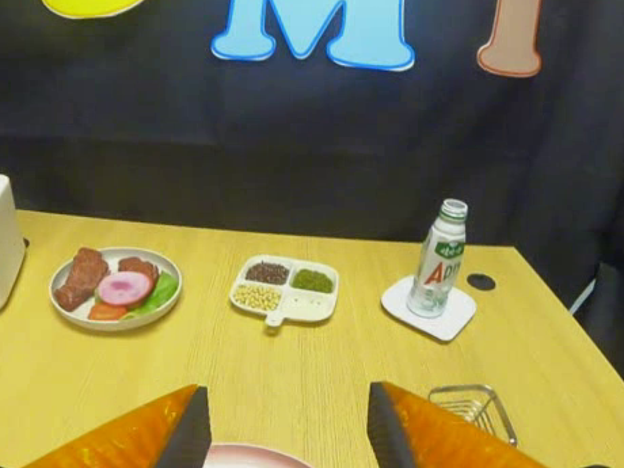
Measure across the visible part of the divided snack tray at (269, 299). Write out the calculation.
Real size ≈ 15.4 cm
Edges: (232, 284), (336, 303)
Apparent size = √((336 - 232)² + (303 - 284)²) = 106 px
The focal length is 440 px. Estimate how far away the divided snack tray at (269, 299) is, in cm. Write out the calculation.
Distance = focal length × real size / apparent size = 440 × 15.4 / 106 = 63.9 cm
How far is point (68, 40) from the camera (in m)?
0.66
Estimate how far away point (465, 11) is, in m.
0.68
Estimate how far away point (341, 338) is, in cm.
56.3
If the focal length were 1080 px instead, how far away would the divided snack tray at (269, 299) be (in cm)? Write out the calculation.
Distance = focal length × real size / apparent size = 1080 × 15.4 / 106 = 156.9 cm
